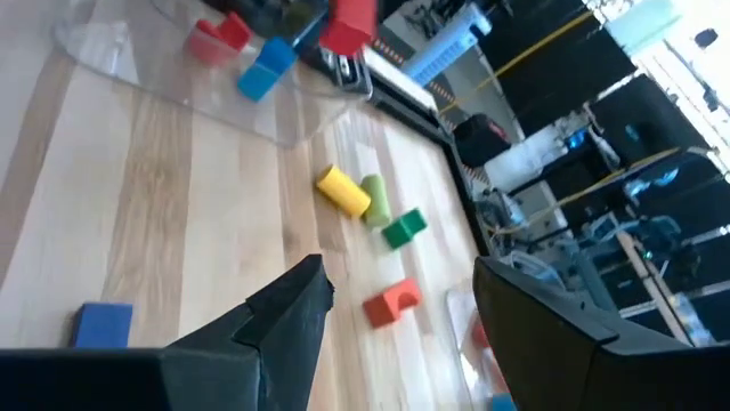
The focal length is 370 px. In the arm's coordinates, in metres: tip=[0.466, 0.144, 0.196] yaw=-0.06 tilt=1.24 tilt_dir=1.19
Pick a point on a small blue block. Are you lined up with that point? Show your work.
Small blue block: at (103, 325)
Where the gripper would land, going straight down: below the picture
Error right in the picture: about -0.050 m
Error up in the picture: about 0.030 m
Picture right, in the arm's axes = (cos(yaw), sin(yaw)) = (cos(-0.06), sin(-0.06)) = (0.998, -0.060)
Picture up, in the arm's axes = (-sin(yaw), cos(yaw)) = (0.060, 0.998)
Move = error right * picture right + error up * picture up = -0.050 * (0.998, -0.060) + 0.030 * (0.060, 0.998) = (-0.048, 0.033) m
New position = tip + move = (0.466, 0.144) + (-0.048, 0.033) = (0.418, 0.177) m
Length of the move = sqrt((-0.048)^2 + 0.033^2) = 0.058 m
Lined up (within 0.02 m)? 0.058 >= 0.02, so no
